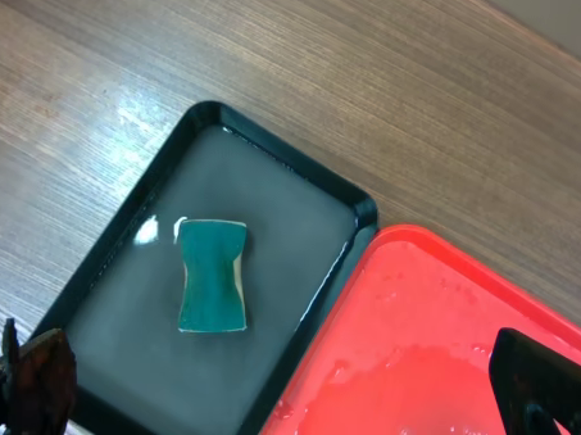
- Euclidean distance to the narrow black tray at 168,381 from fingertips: 294 millimetres
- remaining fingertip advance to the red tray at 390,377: 193 millimetres
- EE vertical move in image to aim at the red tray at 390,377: Down
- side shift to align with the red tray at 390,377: 95 millimetres to the right
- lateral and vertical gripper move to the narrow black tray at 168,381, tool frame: 97 millimetres to the left and 215 millimetres down
